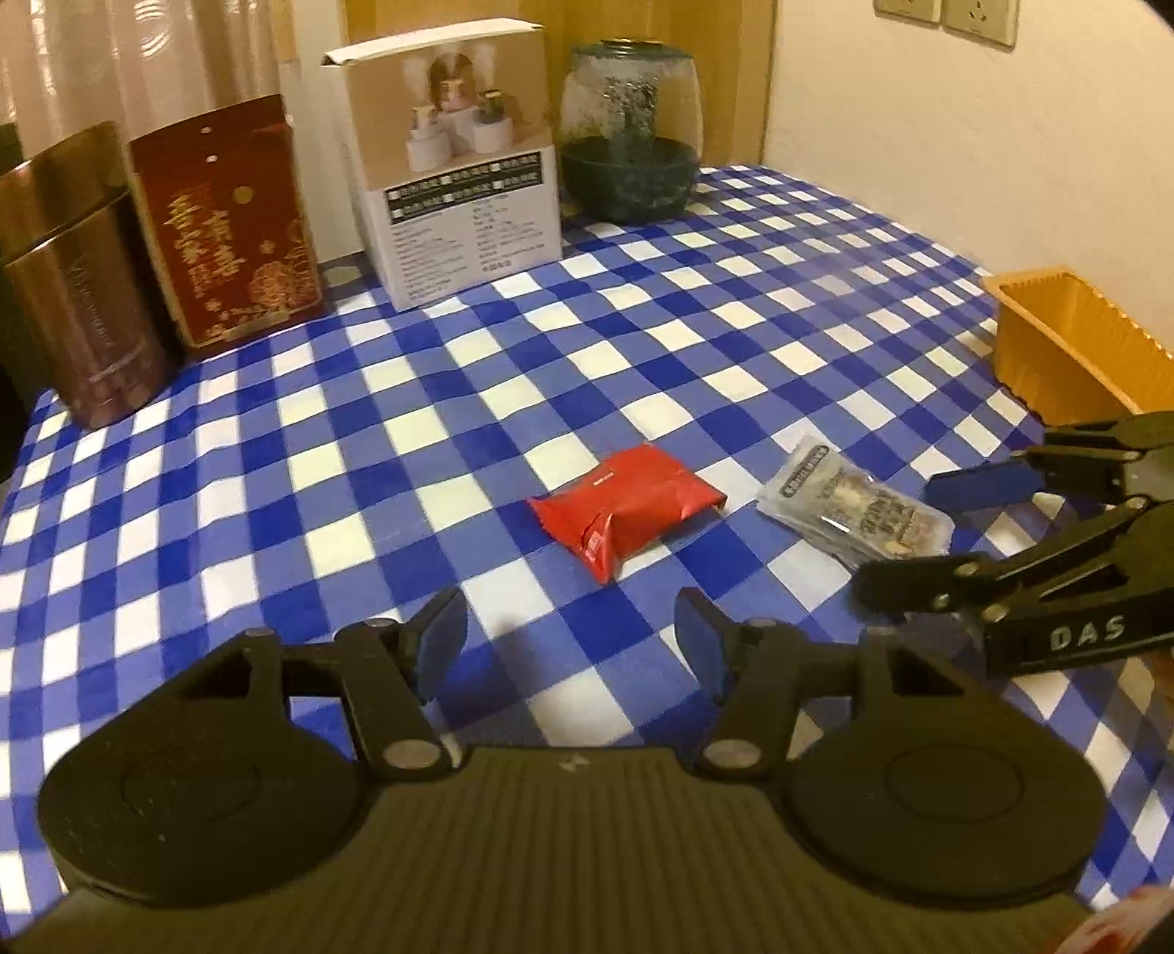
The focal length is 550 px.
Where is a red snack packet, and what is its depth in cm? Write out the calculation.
Position in the image: (624, 514)
Endpoints: (563, 546), (682, 464)
Apparent size = √((682 − 563)² + (546 − 464)²) = 145 px
True size ≈ 6.0 cm
Depth = focal length × true size ÷ apparent size = 550 × 6.0 ÷ 145 = 22.8 cm
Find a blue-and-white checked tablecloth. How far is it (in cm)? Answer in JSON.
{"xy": [366, 456], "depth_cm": 26.0}
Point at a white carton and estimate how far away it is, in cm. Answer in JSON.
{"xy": [454, 162], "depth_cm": 30.8}
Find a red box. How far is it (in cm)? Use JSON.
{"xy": [227, 228], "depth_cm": 27.9}
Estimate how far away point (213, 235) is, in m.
0.276
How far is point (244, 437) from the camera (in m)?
0.268
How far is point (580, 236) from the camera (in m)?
0.433
